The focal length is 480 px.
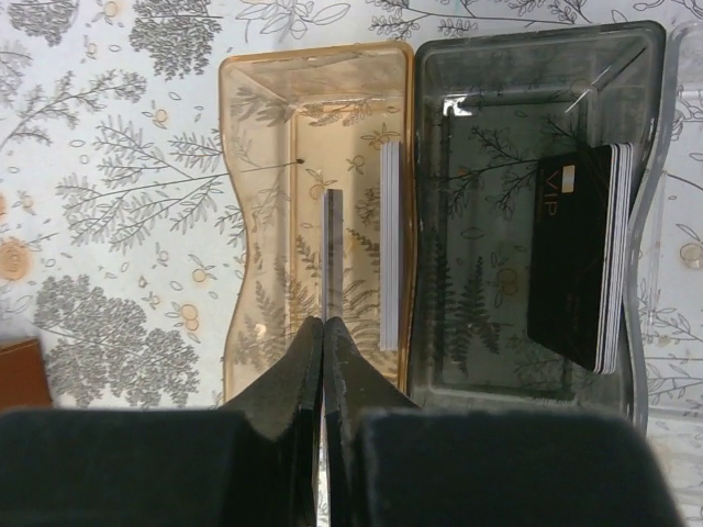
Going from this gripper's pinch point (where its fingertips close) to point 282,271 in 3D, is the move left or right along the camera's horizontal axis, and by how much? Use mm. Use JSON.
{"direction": "left", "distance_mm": 30}

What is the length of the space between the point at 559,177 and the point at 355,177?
0.10 meters

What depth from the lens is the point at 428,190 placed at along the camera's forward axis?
0.794 ft

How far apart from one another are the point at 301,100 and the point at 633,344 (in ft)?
0.62

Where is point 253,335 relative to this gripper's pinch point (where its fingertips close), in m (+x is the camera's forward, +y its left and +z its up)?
(0.125, 0.049, -0.022)

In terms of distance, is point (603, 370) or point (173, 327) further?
point (173, 327)

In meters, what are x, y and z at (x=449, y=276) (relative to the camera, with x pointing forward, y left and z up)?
(0.245, -0.050, -0.007)

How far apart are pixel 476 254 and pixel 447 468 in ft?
0.71

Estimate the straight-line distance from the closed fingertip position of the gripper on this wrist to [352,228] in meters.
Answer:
0.11

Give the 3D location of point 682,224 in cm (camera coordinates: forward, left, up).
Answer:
(21.9, -14.8, 1.7)

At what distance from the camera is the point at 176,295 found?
0.28 metres

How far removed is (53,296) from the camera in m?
0.31

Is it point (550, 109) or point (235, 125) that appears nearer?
point (550, 109)

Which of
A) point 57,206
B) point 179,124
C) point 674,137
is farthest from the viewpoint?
point 57,206

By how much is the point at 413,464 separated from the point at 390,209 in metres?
0.16

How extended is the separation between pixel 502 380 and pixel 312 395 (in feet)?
0.60

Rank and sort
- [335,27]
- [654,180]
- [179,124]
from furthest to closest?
[179,124] → [335,27] → [654,180]

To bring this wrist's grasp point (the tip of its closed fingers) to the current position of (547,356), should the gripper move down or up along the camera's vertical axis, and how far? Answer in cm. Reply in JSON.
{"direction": "down", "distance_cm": 2.6}

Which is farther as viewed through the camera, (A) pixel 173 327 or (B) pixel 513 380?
(A) pixel 173 327

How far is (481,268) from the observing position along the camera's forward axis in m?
0.24

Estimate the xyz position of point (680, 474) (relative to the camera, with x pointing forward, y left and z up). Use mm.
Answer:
(229, -155, -100)

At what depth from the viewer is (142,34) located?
0.27 meters

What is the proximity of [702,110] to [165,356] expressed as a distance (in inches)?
12.04

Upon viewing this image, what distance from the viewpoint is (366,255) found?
0.832 ft

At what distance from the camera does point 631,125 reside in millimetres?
171

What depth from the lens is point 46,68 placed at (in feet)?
0.95

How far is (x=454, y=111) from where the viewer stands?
23.6cm
